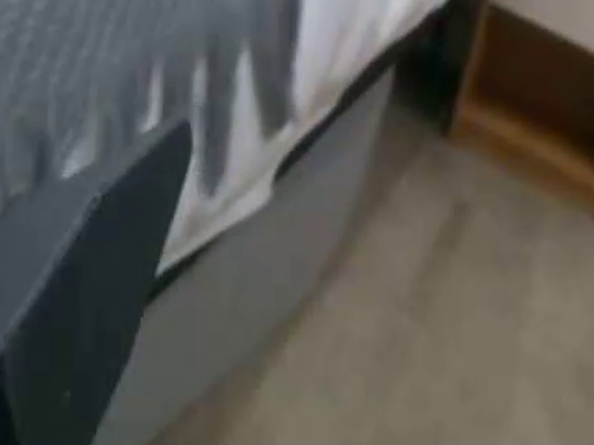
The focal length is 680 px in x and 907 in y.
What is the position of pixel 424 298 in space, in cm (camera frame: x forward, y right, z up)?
(111.2, 21.3, -9.2)

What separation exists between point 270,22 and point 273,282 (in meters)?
0.450

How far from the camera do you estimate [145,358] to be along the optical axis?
0.690 meters

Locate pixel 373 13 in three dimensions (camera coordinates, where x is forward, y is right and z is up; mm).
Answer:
(725, 84, 171)

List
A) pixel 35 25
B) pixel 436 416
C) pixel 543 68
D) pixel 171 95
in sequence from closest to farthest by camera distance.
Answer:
1. pixel 35 25
2. pixel 171 95
3. pixel 436 416
4. pixel 543 68

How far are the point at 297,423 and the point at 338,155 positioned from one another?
285 mm

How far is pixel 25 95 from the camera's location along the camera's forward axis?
292 millimetres

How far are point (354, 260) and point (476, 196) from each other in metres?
0.415

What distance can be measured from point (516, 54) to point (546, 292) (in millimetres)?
684

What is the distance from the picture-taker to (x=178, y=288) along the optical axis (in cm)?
69.6

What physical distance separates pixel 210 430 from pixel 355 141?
395mm

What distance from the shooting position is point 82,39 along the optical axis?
317 mm

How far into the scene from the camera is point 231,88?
0.458 meters

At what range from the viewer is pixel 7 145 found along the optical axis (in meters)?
0.288

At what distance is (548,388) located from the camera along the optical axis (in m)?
1.017

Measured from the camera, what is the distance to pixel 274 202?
831 mm

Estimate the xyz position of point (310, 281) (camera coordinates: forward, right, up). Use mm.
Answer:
(1044, 26, -64)

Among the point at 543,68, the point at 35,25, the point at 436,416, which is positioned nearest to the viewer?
the point at 35,25

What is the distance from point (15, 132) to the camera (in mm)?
291

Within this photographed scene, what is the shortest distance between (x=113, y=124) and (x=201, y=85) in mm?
83

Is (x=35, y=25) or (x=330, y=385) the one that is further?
(x=330, y=385)

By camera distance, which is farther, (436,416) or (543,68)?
(543,68)

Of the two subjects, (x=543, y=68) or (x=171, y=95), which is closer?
(x=171, y=95)
